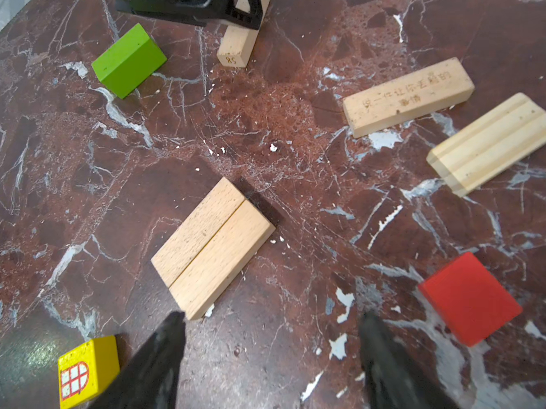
**Question:** After exchanging the two side halves of this picture, would the left half contain the yellow cube located at (88, 366)?
[1] no
[2] yes
**Answer:** 1

**Question:** If the red cube located at (474, 305) started tipping sideways toward the yellow cube located at (88, 366), which side of the red cube located at (474, 305), left or right as the camera sees it, would need a brace?
[1] right
[2] left
**Answer:** 2

**Question:** Suppose I mirror this picture across its horizontal axis. Would the red cube located at (474, 305) then appear on the right or left?
[1] right
[2] left
**Answer:** 1

**Question:** Which image half, left or right, should the arm drop a lid in so it shares a side with the pale block located at (439, 87)?
[1] right
[2] left
**Answer:** 1

